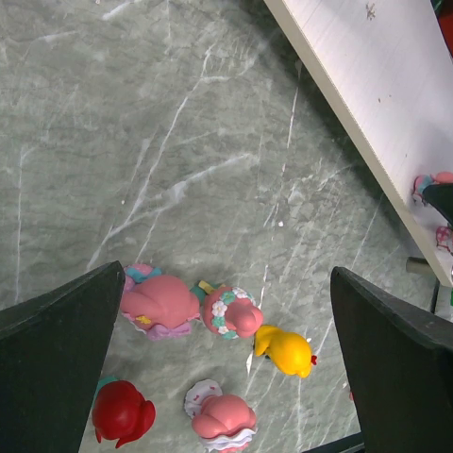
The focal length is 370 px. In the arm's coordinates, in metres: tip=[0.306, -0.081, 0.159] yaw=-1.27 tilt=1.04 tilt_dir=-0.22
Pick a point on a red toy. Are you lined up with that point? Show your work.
Red toy: at (124, 415)
Where the gripper would land if it went straight down: (98, 245)
Error right in the image ≈ 0.000 m
Error up in the image ≈ -0.105 m
Image right, in the arm's axes = (cos(yaw), sin(yaw)) = (cos(-1.27), sin(-1.27)) = (0.296, -0.955)
Image up, in the arm's axes = (-sin(yaw), cos(yaw)) = (0.955, 0.296)
Move = error right × image right + error up × image up = 0.000 × (0.296, -0.955) + (-0.105) × (0.955, 0.296) = (-0.100, -0.031) m
Target = tip + move = (0.306, -0.081) + (-0.100, -0.031) = (0.206, -0.112) m
Length of the move = √((-0.100)² + (-0.031)²) = 0.105 m
Lined up (within 0.02 m)? 0.105 ≥ 0.02, so no
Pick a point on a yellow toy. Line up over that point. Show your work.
Yellow toy: at (288, 349)
Where the gripper would land if it went straight down: (98, 245)
Error right in the image ≈ 0.155 m
Error up in the image ≈ -0.097 m
Image right, in the arm's axes = (cos(yaw), sin(yaw)) = (cos(-1.27), sin(-1.27)) = (0.296, -0.955)
Image up, in the arm's axes = (-sin(yaw), cos(yaw)) = (0.955, 0.296)
Move = error right × image right + error up × image up = 0.155 × (0.296, -0.955) + (-0.097) × (0.955, 0.296) = (-0.047, -0.177) m
Target = tip + move = (0.306, -0.081) + (-0.047, -0.177) = (0.259, -0.258) m
Length of the move = √((-0.047)² + (-0.177)²) = 0.183 m
Lined up before moving (within 0.02 m)? 0.183 ≥ 0.02, so no
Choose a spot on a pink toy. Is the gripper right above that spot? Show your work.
Pink toy: at (223, 417)
Where the gripper would land if it went straight down: (98, 245)
Error right in the image ≈ 0.081 m
Error up in the image ≈ -0.134 m
Image right, in the arm's axes = (cos(yaw), sin(yaw)) = (cos(-1.27), sin(-1.27)) = (0.296, -0.955)
Image up, in the arm's axes = (-sin(yaw), cos(yaw)) = (0.955, 0.296)
Move = error right × image right + error up × image up = 0.081 × (0.296, -0.955) + (-0.134) × (0.955, 0.296) = (-0.104, -0.117) m
Target = tip + move = (0.306, -0.081) + (-0.104, -0.117) = (0.202, -0.198) m
Length of the move = √((-0.104)² + (-0.117)²) = 0.157 m
Lined up (within 0.02 m)? 0.157 ≥ 0.02, so no
